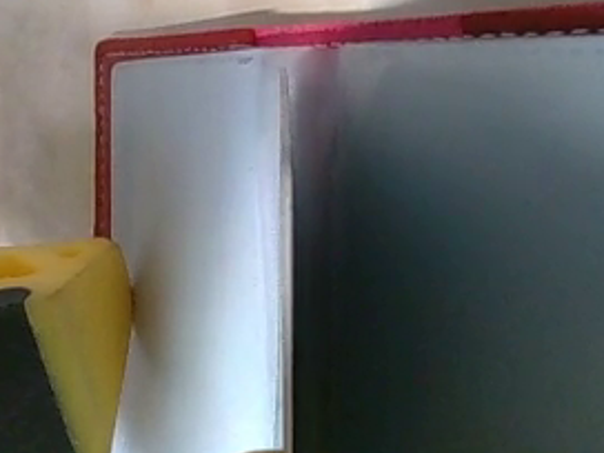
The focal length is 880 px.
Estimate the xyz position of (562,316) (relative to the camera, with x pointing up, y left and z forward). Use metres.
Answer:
(-0.009, -0.027, 0.092)

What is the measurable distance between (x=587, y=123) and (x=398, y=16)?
0.115 ft

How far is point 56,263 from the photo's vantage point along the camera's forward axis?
142 mm

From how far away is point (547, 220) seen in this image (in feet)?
0.302

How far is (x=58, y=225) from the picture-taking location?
0.204 m

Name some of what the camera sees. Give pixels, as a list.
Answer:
- thin credit card (285, 274)

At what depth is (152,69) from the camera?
0.154 meters

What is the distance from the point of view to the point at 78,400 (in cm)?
13.4

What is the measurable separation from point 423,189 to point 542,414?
0.029m

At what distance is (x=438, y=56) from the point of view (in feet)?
0.334

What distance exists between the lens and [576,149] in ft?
0.290

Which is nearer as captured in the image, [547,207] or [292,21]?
[547,207]

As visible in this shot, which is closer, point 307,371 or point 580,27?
point 580,27

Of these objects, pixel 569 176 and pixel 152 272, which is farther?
pixel 152 272

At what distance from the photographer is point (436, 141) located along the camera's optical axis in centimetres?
10.3

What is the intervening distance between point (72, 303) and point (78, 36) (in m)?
0.078

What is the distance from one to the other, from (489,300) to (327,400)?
0.033 m

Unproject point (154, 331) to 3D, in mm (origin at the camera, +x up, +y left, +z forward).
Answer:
(-19, 27, 159)
